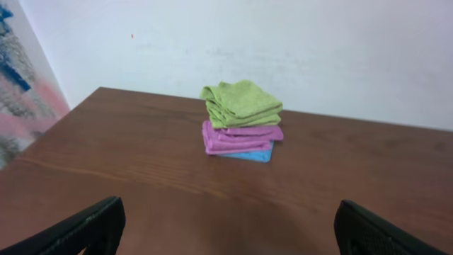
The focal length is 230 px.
### How far forward until the jaws are level with the cloth @ column 241, row 106 in centimetres? Just the number.
41

### is the cloth @ column 241, row 106 left of the jaws
no

